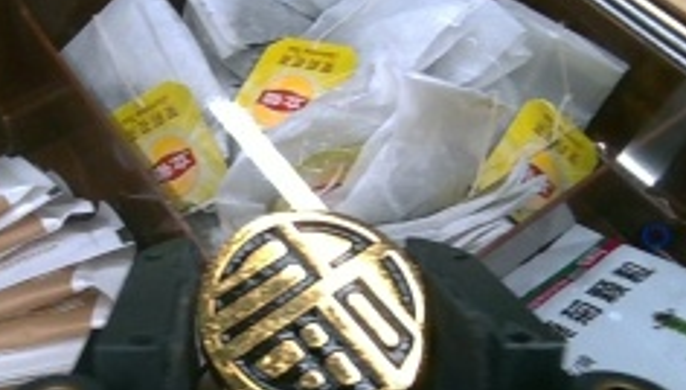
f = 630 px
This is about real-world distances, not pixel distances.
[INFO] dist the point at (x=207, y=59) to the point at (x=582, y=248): 107 millimetres
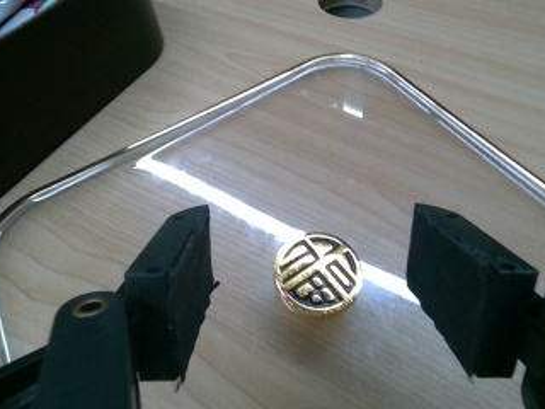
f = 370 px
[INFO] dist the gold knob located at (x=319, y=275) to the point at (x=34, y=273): 133 millimetres
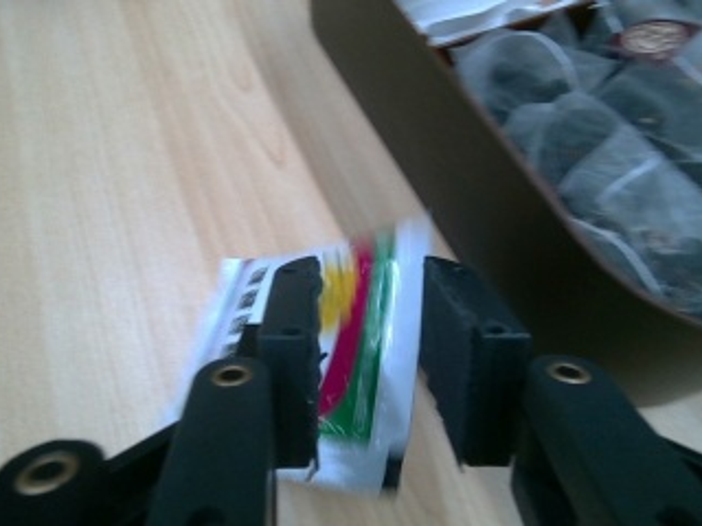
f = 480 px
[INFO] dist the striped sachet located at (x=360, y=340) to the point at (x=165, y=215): 121 millimetres
